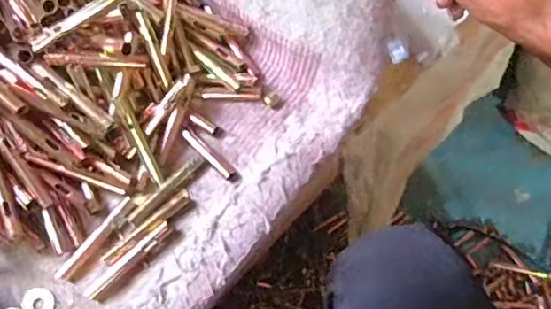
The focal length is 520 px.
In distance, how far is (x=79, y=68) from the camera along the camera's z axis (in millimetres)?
426

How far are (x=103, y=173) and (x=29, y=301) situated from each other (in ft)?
0.39

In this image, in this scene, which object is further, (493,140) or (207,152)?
(493,140)

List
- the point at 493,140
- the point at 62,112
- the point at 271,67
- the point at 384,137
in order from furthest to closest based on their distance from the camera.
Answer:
the point at 493,140 > the point at 384,137 > the point at 271,67 > the point at 62,112

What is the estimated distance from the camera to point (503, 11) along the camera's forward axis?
336 millimetres

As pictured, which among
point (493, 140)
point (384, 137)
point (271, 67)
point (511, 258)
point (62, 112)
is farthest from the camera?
point (493, 140)

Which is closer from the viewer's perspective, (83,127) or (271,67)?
(83,127)

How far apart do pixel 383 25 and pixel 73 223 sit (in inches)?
12.42

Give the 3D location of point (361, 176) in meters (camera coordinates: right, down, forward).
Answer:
(0.102, 0.026, 0.609)

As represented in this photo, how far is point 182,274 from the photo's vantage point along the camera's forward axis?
42.3 cm

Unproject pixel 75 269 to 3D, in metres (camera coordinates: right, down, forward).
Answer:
(-0.168, 0.097, 0.432)

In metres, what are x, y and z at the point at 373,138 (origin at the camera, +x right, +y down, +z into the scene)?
(0.105, -0.017, 0.554)

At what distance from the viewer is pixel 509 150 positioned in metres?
1.05

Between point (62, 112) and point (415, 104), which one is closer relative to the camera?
point (62, 112)

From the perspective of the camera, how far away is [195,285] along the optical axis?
41.8 cm

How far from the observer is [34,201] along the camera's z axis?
1.390 ft

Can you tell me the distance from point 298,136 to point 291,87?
0.174ft

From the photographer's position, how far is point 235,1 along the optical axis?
466mm

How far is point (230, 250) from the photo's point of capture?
0.43 m

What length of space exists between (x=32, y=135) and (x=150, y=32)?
131mm

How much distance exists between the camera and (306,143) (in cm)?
46.7

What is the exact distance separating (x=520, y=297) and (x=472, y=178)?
24.2 cm

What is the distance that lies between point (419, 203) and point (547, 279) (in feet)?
0.84
